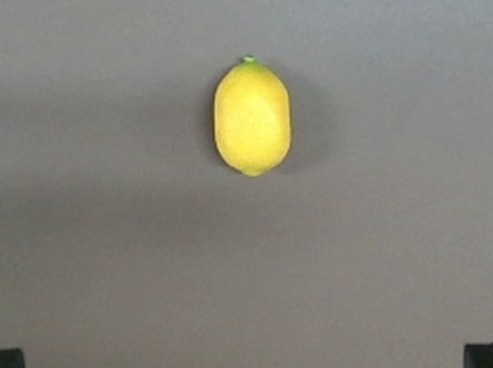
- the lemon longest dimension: 8.9 cm
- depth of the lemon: 54.6 cm
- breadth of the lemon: 5.4 cm
